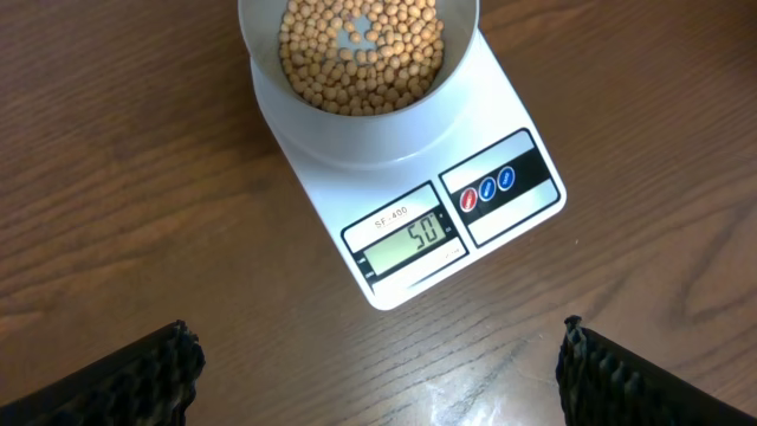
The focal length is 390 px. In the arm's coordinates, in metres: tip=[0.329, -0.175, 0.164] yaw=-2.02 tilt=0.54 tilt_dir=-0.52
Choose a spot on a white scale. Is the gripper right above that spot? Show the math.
White scale: at (419, 213)
Spot straight below the gripper: (368, 286)
Offset right in the picture ≈ 0.032 m
Offset up in the picture ≈ 0.047 m
Picture right, in the arm's axes = (cos(yaw), sin(yaw)) = (cos(-2.02), sin(-2.02)) = (-0.434, -0.901)
Picture up, in the arm's axes = (-sin(yaw), cos(yaw)) = (0.901, -0.434)
Move = offset right × picture right + offset up × picture up = 0.032 × (-0.434, -0.901) + 0.047 × (0.901, -0.434) = (0.028, -0.049) m
New position = tip + move = (0.329, -0.175) + (0.028, -0.049) = (0.357, -0.224) m
Distance to move = √(0.028² + (-0.049)²) = 0.056 m
Lined up (within 0.02 m)? 0.056 ≥ 0.02, so no
